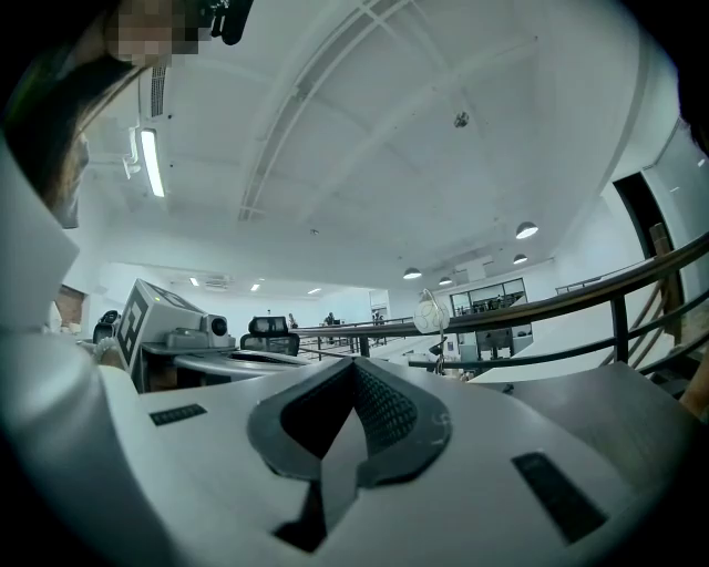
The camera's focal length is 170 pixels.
Question: Compute the norm of the vector from pixel x=458, y=155 to pixel x=357, y=141.
A) 1.7 m
B) 2.7 m
C) 7.0 m
D) 4.4 m
Answer: A)

Question: Let me know the depth of pixel x=357, y=141.
A) 2.1 m
B) 1.3 m
C) 3.4 m
Answer: A)

Question: depth from camera for pixel x=380, y=219
A) 0.5 m
B) 1.0 m
C) 1.9 m
D) 3.7 m
Answer: D)

Question: I want to know how far pixel x=458, y=155 is from the camera.
A) 2.2 m
B) 0.9 m
C) 3.5 m
D) 1.4 m
Answer: A)

Question: How much larger is the depth of pixel x=468, y=168 than that of pixel x=392, y=375?
A) 2.3 m
B) 4.0 m
C) 1.3 m
Answer: A)

